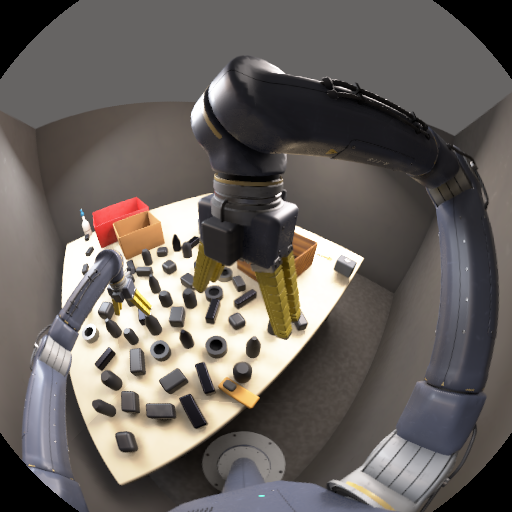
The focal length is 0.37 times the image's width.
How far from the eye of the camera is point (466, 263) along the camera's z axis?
0.393 feet

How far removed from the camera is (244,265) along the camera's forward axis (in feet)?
3.774

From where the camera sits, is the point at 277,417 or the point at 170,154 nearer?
the point at 277,417

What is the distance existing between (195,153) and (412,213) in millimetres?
3240

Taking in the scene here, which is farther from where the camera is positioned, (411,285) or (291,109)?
(411,285)

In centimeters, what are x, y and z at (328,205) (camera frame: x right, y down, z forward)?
(99.9, -69.6, 238.9)

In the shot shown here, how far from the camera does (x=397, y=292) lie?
6.344 feet

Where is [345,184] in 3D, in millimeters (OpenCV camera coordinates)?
(1145, -915, 2092)

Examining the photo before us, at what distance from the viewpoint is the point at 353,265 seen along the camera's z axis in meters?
1.107

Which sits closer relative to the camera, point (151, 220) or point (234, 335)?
point (234, 335)

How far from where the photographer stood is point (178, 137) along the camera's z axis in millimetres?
2303

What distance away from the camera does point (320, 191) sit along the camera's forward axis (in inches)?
93.88

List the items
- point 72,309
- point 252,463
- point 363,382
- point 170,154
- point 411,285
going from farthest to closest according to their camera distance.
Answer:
point 170,154, point 411,285, point 363,382, point 252,463, point 72,309

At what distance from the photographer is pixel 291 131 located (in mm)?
106

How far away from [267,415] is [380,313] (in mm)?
1697

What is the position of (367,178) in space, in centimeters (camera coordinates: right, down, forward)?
(134.8, -93.7, 185.6)

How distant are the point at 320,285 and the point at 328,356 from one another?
81.3cm

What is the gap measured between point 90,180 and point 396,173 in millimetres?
3772

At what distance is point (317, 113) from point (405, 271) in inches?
103.86

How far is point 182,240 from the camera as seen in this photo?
147.4 cm

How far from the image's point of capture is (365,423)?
621 millimetres

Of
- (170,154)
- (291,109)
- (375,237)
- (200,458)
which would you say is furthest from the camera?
(170,154)

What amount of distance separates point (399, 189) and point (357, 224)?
0.745 meters
